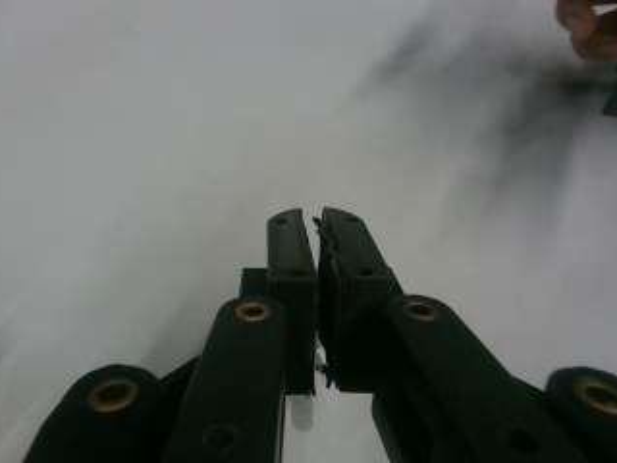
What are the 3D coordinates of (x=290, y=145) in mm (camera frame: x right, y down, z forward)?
(-11, -47, 232)

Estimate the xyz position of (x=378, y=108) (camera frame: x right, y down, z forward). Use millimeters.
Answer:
(42, -74, 257)

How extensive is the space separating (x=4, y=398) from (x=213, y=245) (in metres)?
0.100

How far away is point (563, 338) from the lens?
19.9cm

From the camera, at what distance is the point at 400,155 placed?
0.790 feet

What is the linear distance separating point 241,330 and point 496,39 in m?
0.323

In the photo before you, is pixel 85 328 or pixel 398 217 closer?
pixel 85 328

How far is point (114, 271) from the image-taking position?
0.586ft

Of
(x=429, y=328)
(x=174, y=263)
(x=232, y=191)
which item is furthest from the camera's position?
(x=232, y=191)

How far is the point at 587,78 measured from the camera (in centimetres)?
30.3

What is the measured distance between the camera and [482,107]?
27.2cm

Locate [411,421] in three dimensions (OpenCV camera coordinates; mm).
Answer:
(16, 30, 68)

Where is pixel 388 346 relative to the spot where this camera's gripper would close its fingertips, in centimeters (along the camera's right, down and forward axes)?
(1.4, 1.3, -3.9)

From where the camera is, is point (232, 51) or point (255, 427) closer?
point (255, 427)

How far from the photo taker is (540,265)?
0.217 m

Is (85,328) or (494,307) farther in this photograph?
(494,307)

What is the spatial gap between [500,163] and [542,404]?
21.0 cm

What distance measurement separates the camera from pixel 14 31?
0.245 meters

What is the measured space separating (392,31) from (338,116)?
98 millimetres

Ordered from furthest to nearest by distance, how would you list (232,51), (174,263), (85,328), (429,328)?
(232,51) > (174,263) > (85,328) > (429,328)

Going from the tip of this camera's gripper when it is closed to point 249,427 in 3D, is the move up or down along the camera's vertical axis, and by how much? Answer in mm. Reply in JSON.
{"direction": "down", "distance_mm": 17}

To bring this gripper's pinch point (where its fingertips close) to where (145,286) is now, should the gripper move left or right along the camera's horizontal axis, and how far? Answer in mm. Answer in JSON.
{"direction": "left", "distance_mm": 71}

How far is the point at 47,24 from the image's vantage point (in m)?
0.253

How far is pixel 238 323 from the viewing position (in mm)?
71

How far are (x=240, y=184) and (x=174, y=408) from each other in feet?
0.520

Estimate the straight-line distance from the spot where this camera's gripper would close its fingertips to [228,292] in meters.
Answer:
0.080

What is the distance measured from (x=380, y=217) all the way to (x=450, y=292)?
0.049 m
